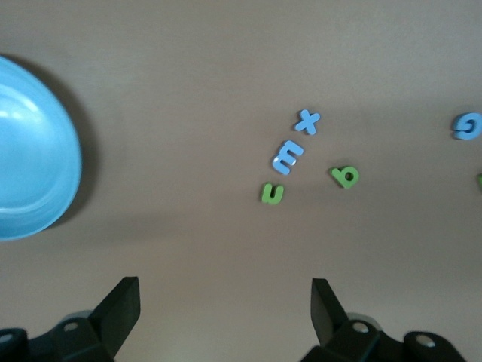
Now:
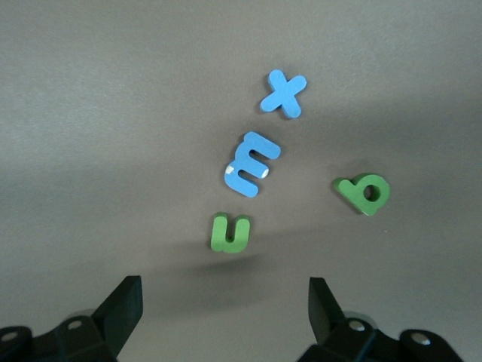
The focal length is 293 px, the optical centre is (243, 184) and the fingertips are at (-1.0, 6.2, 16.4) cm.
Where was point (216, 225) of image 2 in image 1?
[265, 188]
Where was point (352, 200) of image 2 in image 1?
[338, 180]
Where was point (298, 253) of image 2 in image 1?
[307, 206]
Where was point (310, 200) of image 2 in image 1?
[316, 178]
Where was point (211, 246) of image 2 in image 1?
[261, 199]
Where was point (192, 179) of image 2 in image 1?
[254, 163]
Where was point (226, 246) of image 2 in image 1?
[270, 200]
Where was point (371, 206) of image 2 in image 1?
[348, 183]
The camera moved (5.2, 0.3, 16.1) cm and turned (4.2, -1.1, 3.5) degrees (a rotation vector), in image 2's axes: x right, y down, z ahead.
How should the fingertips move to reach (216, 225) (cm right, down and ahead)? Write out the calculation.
Same point in image 1: (265, 188)
Lens distortion: small
With the camera's turn undone = (265, 188) rotated by (-4.2, 1.1, -3.5) degrees = (272, 208)
Parallax in x = 272 − 216 = 56 px
Pixels from centre = 272 − 243 = 29 px
Depth = (focal length × move right − pixels from centre × move ahead) / parallax = (293 × 5.2 − 29 × 16.1) / 56 = (1523.6 − 466.9) / 56 = 1056.7 / 56 = 18.9 cm
Right of the camera = (x − centre x) × depth / focal length = (216 − 243) × 18.9 / 293 = -1.7 cm
Down from the camera = (y − centre y) × depth / focal length = (225 − 184) × 18.9 / 293 = 2.6 cm
Offset = (right, down, depth) − fingertips = (-1.7, 2.6, 18.9) − (-1.0, 6.2, 16.4) = (-0.7, -3.6, 2.5) cm
Is that point where the fingertips would close? no
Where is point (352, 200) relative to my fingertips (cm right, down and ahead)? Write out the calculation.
Same point in image 1: (338, 180)
Lens distortion: small
With the camera's turn undone = (338, 180) rotated by (-4.2, 1.1, -3.5) degrees = (345, 196)
Parallax in x = 345 − 352 = -7 px, too small to triangulate
Depth ≈ 18.4 cm
Right of the camera = (x − centre x) × depth / focal length = (352 − 243) × 18.4 / 293 = 6.8 cm
Down from the camera = (y − centre y) × depth / focal length = (200 − 184) × 18.4 / 293 = 1.0 cm
Offset = (right, down, depth) − fingertips = (6.8, 1.0, 18.4) − (-1.0, 6.2, 16.4) = (7.8, -5.2, 2.0) cm
Is that point where the fingertips would close? no
